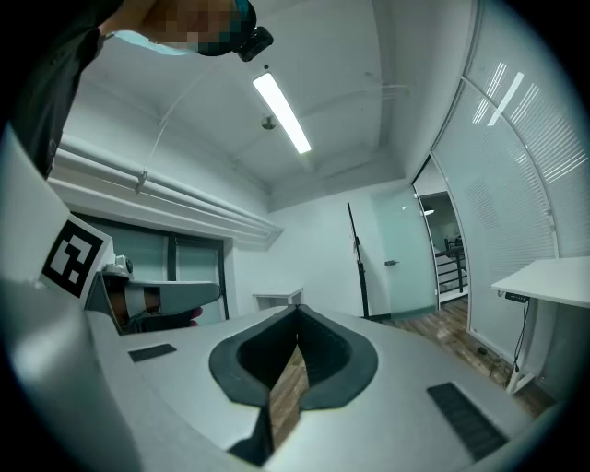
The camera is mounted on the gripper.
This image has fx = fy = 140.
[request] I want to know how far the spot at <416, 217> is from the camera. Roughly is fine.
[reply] 2.0m
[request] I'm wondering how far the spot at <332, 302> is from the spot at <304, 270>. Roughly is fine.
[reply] 0.8m
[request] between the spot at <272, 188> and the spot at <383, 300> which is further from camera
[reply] the spot at <272, 188>
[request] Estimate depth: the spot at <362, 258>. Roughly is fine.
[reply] 2.4m
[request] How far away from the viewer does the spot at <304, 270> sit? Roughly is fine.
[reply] 2.8m
